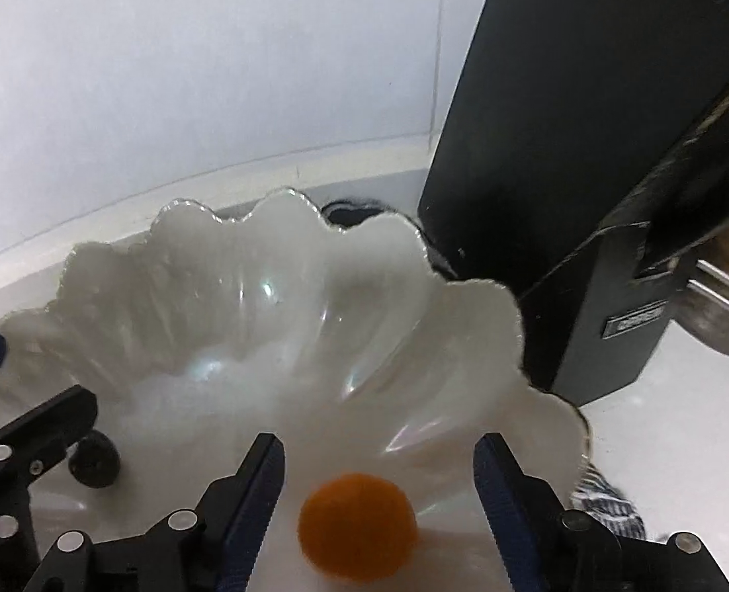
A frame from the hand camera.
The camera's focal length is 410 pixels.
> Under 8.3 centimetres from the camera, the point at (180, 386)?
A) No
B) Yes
A
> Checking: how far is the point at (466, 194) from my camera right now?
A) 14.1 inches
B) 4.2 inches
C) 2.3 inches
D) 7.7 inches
D
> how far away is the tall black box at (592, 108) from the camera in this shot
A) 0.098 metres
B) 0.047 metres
A
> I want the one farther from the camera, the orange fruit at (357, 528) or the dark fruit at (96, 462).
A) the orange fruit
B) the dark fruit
B
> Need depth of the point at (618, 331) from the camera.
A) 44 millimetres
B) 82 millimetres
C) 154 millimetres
C
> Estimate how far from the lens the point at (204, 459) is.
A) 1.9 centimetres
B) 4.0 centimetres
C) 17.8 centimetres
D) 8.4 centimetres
C
